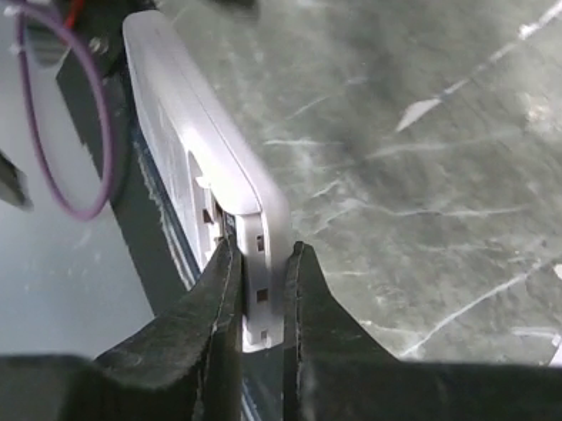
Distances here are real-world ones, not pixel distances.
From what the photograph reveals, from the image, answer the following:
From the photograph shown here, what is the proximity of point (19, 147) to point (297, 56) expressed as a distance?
324 millimetres

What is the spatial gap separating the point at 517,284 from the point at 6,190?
0.185 m

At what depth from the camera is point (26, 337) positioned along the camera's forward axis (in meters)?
0.539

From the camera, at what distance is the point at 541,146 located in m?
0.209

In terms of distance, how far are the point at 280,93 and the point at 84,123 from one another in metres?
0.195

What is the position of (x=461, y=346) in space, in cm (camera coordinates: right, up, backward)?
(7.8, -5.8, -24.3)

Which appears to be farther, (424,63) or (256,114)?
(256,114)

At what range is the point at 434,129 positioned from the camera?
0.238m

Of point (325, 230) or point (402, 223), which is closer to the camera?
point (402, 223)

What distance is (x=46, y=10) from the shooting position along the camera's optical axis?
1.368ft

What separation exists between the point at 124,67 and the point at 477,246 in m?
0.266

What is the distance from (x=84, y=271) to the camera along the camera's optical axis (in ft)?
1.469

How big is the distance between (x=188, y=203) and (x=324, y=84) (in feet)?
0.429

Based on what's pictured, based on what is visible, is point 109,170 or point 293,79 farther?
point 109,170

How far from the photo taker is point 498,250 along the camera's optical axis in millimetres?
226

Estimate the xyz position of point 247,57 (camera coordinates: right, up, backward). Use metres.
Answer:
(-0.019, 0.084, -0.307)

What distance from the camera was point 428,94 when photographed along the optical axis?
0.237 meters

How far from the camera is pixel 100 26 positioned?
0.384m

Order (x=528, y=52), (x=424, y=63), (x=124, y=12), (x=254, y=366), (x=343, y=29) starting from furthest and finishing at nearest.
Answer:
(x=124, y=12) > (x=254, y=366) > (x=343, y=29) > (x=424, y=63) > (x=528, y=52)

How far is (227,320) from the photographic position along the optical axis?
9.4 cm

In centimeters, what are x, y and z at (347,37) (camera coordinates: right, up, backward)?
(3.1, 8.2, -26.1)

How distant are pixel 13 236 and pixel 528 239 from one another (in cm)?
47.0

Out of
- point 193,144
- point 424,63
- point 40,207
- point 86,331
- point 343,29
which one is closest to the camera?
point 193,144
